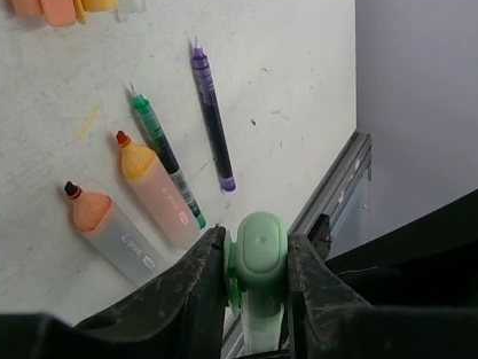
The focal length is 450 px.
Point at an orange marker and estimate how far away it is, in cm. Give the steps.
Position in the image: (147, 177)
Endpoints: (139, 199), (171, 179)
Size in pixels = √((171 − 139)² + (199 − 179)²) = 38 px
Real size ≈ 2.3 cm
Depth = focal length × real size / size in pixels = 450 × 2.3 / 38 = 27.2 cm
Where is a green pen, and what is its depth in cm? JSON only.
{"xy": [141, 106], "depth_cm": 25.0}
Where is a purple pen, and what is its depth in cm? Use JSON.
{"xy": [200, 64], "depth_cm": 29.1}
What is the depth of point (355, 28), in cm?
61.1
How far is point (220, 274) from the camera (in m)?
0.130
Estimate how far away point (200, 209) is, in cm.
33.5
